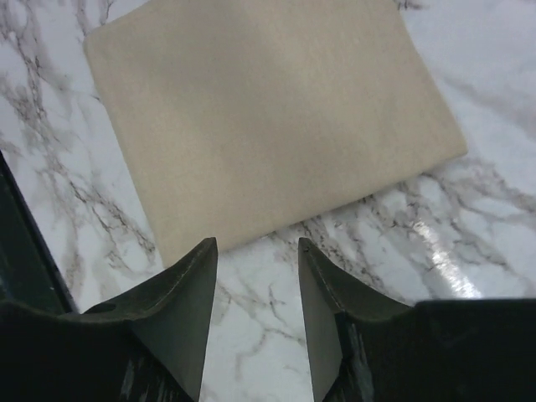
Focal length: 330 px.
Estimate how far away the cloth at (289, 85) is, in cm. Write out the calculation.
Physical size ~ 26.8 cm
Endpoints: (122, 150), (410, 40)
Apparent size = sqrt((410 - 122)**2 + (150 - 40)**2) = 308 px
Distance = focal length * physical size / apparent size = 330 * 26.8 / 308 = 28.7 cm
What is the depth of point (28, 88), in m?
0.368
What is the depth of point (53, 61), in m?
0.356
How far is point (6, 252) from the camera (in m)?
0.372
